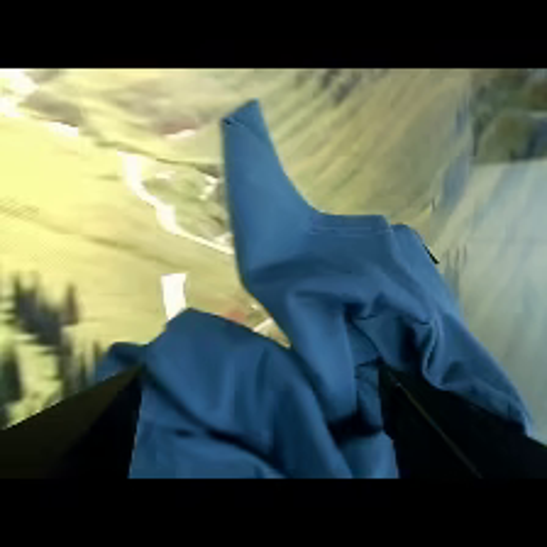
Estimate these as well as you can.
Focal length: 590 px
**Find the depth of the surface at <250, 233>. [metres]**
0.342 m.

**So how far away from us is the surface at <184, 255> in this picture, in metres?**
0.312 m.

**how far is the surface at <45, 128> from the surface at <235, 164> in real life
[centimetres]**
10.9 cm.

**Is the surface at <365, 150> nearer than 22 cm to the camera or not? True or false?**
False.

